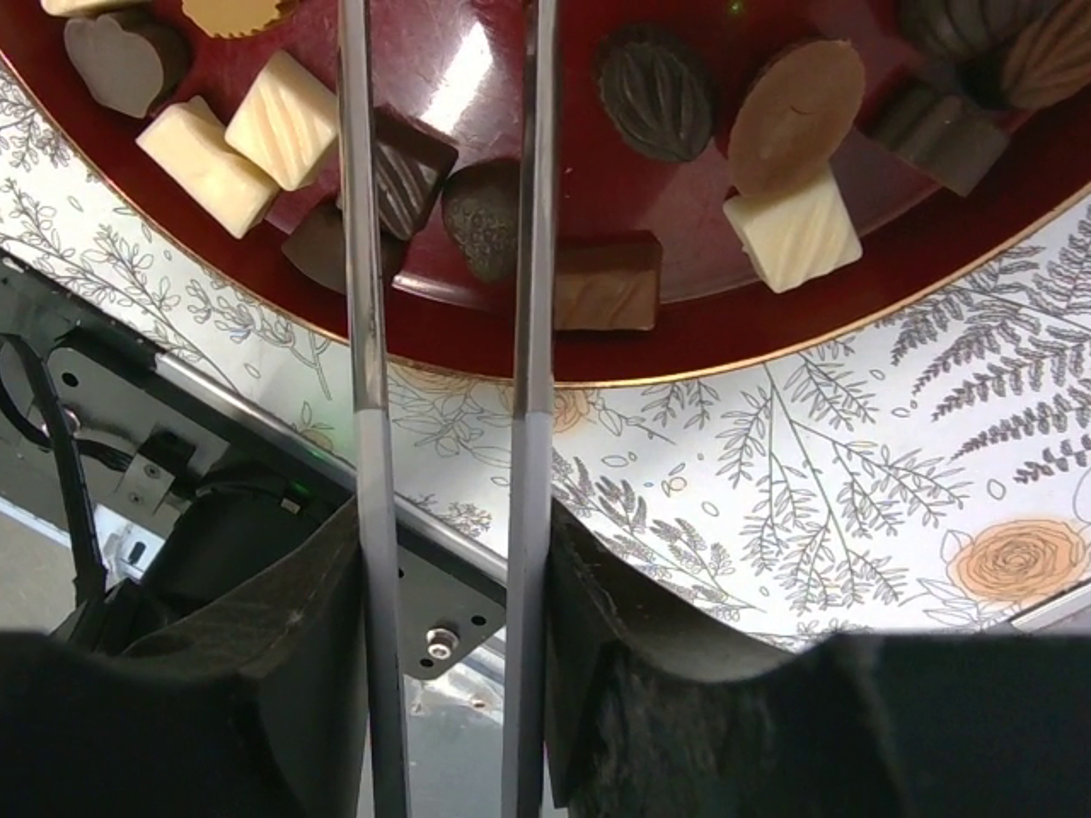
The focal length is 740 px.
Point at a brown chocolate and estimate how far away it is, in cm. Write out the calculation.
Pixel: (606, 276)
Opposite edges: (607, 246), (607, 329)
Apparent size = 329 - 246 = 83 px
Actual size ~ 2.3 cm
Depth = focal length * actual size / apparent size = 740 * 2.3 / 83 = 20.5 cm
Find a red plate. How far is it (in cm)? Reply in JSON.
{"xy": [445, 41], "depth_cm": 18.6}
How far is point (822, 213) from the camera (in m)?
0.180
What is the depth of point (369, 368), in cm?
11.2
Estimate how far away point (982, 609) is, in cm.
26.9
